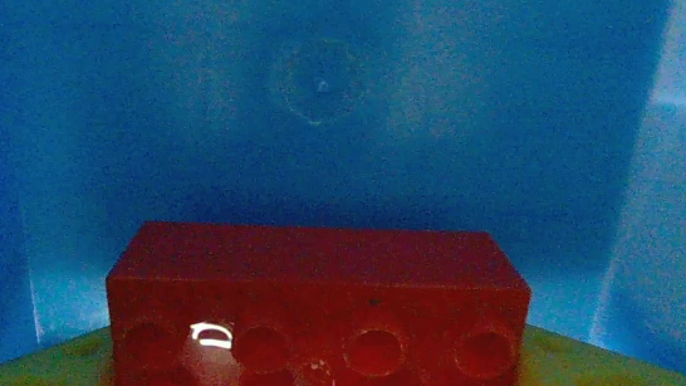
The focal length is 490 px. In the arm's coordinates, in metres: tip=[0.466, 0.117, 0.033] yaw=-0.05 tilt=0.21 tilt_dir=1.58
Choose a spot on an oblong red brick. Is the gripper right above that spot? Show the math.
Oblong red brick: pixel (317, 331)
Going straight down, the gripper lands at: (315, 350)
Offset right in the picture: about 0.000 m
Offset up in the picture: about 0.015 m
Picture right, in the arm's axes = (cos(yaw), sin(yaw)) = (cos(-0.05), sin(-0.05)) = (0.999, -0.050)
Picture up, in the arm's axes = (-sin(yaw), cos(yaw)) = (0.050, 0.999)
Move = offset right * picture right + offset up * picture up = 0.000 * (0.999, -0.050) + 0.015 * (0.050, 0.999) = (0.001, 0.015) m
Goal = tip + move = (0.466, 0.117) + (0.001, 0.015) = (0.467, 0.132) m
Length of the move = sqrt(0.001^2 + 0.015^2) = 0.015 m
Lined up (within 0.02 m)? 0.015 < 0.02, so yes
